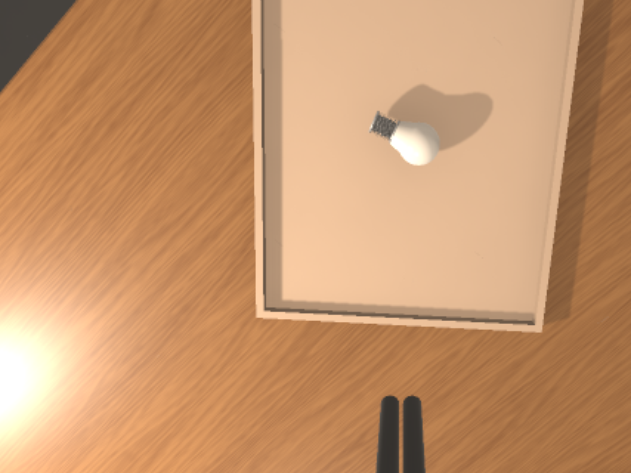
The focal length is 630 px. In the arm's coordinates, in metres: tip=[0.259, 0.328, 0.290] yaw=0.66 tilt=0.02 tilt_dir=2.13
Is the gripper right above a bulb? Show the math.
Bulb: pixel (408, 138)
Going straight down, the gripper lands at: (401, 213)
Error right in the image ~ 0.004 m
Error up in the image ~ 0.045 m
Image right, in the arm's axes = (cos(yaw), sin(yaw)) = (cos(0.66), sin(0.66)) = (0.790, 0.613)
Image up, in the arm's axes = (-sin(yaw), cos(yaw)) = (-0.613, 0.790)
Move = error right * image right + error up * image up = 0.004 * (0.790, 0.613) + 0.045 * (-0.613, 0.790) = (-0.024, 0.038) m
Goal = tip + move = (0.259, 0.328) + (-0.024, 0.038) = (0.235, 0.366) m
Distance to move = sqrt((-0.024)**2 + 0.038**2) = 0.045 m
Lined up (within 0.02 m)? 0.045 >= 0.02, so no
